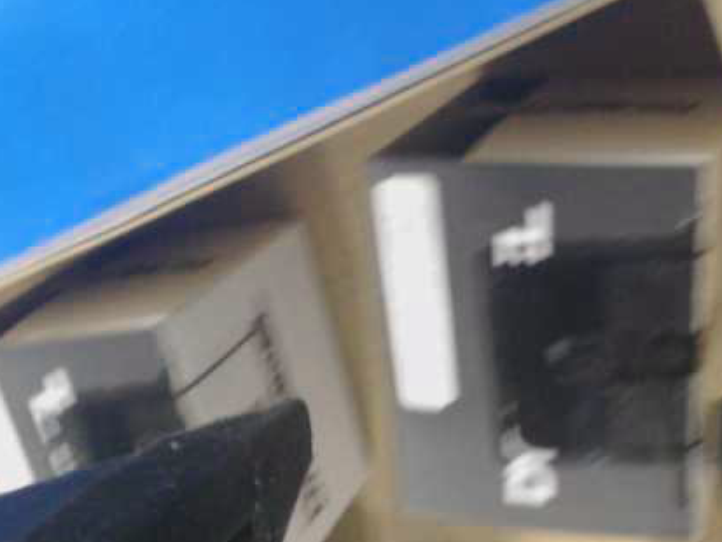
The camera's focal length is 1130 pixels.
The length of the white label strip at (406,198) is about 1.4 inches.
